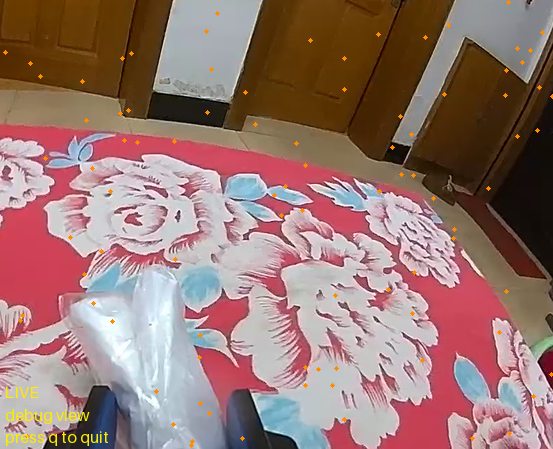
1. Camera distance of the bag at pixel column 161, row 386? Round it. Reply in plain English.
Somewhere near 4 in.
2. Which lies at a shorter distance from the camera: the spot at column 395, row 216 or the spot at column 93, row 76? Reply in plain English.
Going with the spot at column 395, row 216.
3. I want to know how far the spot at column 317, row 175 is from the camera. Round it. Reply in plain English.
I'd say 15 in.
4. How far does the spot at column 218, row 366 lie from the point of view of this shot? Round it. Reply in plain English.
I'd say 7 in.
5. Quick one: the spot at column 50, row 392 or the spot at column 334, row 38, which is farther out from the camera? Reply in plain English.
The spot at column 334, row 38.
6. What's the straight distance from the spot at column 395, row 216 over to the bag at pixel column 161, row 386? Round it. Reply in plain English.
About 13 in, straight-line.
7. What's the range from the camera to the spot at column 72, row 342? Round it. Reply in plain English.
It's 6 in away.
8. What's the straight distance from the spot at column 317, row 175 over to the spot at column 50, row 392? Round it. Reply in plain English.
Close to 12 in.
